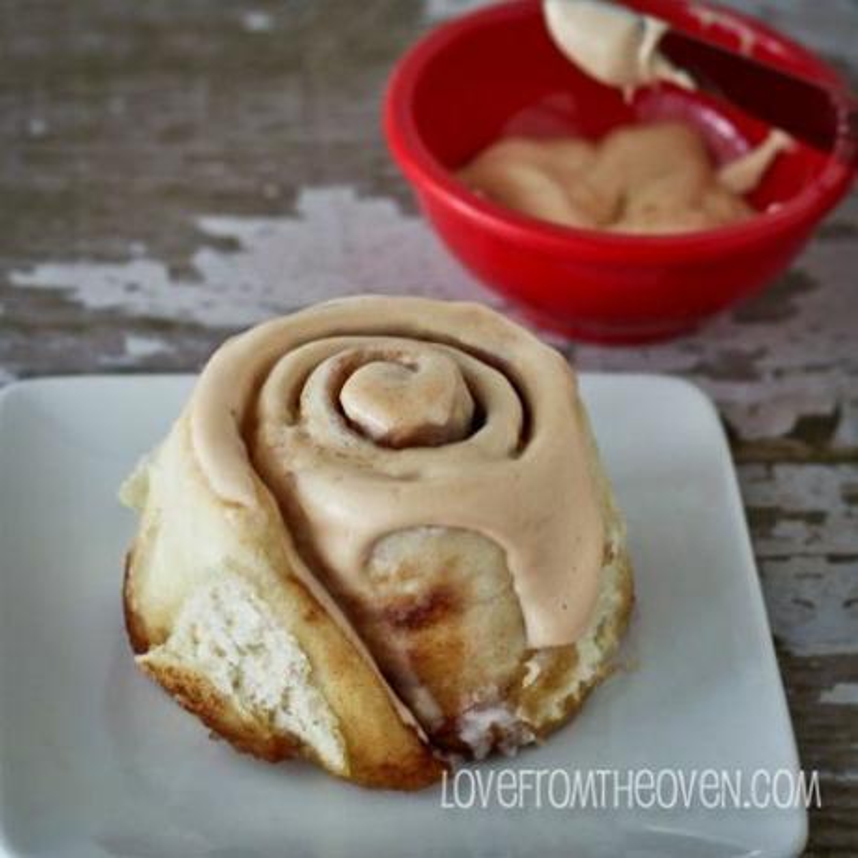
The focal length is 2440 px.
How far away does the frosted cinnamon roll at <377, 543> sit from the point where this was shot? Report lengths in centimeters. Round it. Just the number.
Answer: 42
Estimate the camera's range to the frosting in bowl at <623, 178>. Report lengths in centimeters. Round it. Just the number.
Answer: 56
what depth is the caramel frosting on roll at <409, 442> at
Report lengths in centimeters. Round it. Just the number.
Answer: 43
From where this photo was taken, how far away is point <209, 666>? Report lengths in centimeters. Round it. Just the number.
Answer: 43
